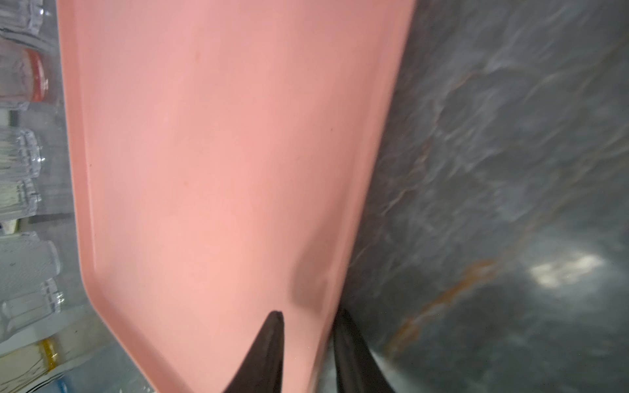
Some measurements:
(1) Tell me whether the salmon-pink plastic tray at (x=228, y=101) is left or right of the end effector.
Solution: left
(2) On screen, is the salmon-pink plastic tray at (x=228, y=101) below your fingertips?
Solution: no
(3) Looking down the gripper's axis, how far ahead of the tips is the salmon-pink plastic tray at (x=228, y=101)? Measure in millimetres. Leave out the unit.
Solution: 53
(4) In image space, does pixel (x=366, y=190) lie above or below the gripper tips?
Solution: above
